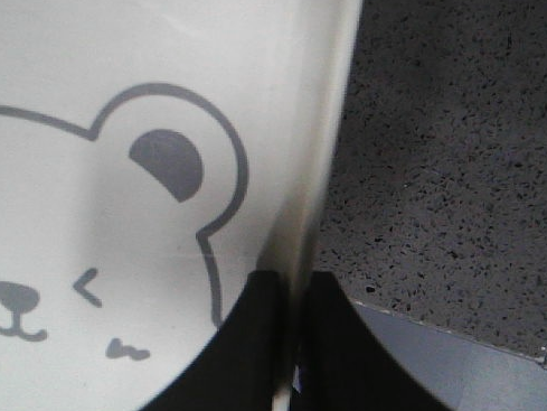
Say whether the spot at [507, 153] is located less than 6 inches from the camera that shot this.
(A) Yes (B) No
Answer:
(B) No
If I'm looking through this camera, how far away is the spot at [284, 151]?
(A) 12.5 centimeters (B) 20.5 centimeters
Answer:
(A) 12.5 centimeters
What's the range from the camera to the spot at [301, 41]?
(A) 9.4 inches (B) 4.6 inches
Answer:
(B) 4.6 inches
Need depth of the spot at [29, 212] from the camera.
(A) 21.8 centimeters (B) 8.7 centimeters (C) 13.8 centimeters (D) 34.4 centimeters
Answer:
(C) 13.8 centimeters
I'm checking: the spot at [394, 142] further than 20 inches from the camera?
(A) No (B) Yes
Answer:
(A) No
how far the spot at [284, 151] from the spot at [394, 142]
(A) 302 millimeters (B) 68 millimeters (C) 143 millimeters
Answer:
(C) 143 millimeters
